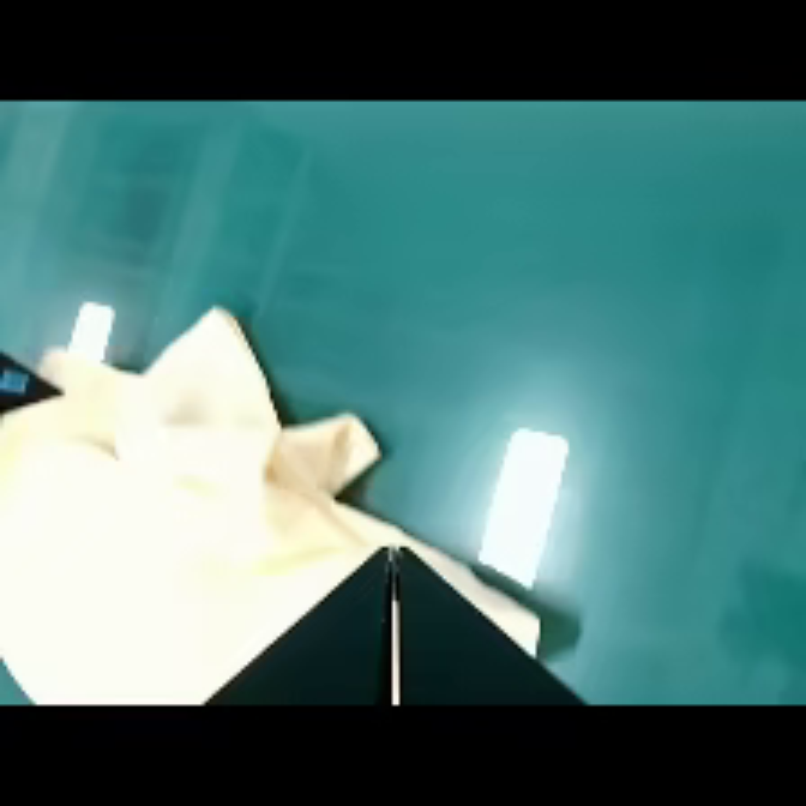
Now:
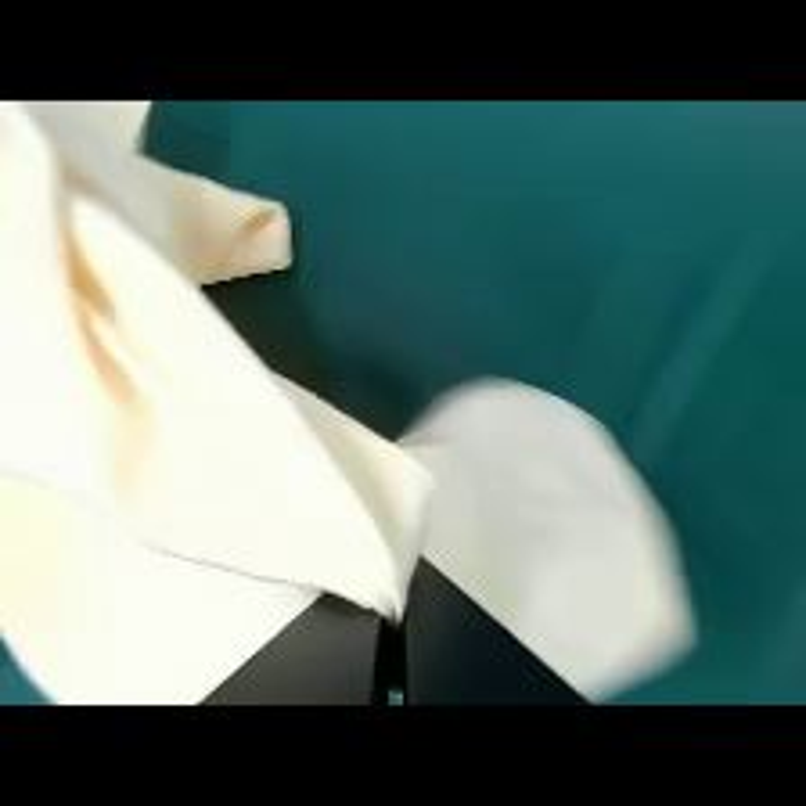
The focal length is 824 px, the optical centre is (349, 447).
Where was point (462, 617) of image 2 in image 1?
on the gripper
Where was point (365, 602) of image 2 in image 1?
moved
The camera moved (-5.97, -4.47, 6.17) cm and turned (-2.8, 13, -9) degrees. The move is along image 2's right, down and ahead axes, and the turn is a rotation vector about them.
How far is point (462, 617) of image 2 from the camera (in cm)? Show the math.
Same point in image 1: it moves with the camera, so can't triangulate
Estimated depth ≈ 13.0 cm
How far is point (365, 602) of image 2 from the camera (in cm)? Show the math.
Same point in image 1: it moved, so can't triangulate
Estimated depth ≈ 13.5 cm
